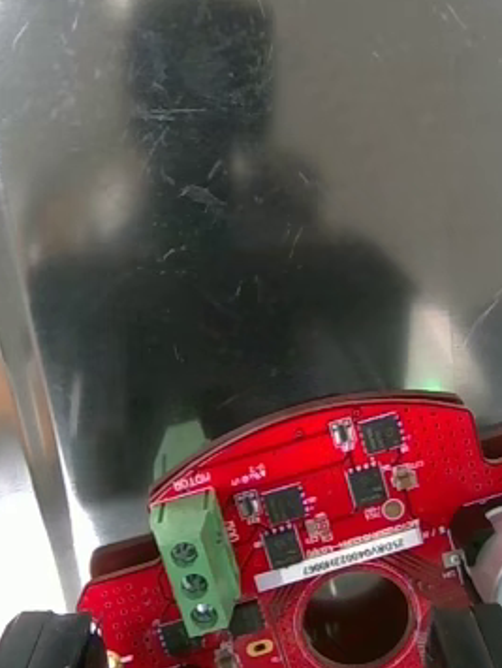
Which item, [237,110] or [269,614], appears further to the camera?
[269,614]

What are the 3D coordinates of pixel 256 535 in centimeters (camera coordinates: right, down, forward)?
(0.1, 3.2, 12.0)

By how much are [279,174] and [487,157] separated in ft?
0.102

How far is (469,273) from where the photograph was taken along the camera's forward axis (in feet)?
0.371

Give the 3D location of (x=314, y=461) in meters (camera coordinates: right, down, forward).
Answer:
(0.010, 0.020, 0.118)

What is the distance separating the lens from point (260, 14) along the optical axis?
0.319 feet

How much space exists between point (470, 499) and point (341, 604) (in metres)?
0.028

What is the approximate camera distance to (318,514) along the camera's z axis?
120 millimetres

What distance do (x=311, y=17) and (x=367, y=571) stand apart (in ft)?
0.283

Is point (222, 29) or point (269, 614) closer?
point (222, 29)

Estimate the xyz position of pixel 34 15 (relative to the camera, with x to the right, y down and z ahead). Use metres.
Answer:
(-0.029, -0.042, 0.096)

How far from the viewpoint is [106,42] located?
3.84 inches

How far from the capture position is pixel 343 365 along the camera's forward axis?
0.117m

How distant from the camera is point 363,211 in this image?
0.356 feet

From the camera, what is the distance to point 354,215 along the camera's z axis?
109 mm

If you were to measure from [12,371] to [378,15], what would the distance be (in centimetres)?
7.5

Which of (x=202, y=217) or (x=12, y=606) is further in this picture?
(x=12, y=606)

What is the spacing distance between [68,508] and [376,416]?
0.173ft

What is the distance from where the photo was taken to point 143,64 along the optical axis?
0.325 ft

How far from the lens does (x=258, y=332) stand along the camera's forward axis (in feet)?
0.376
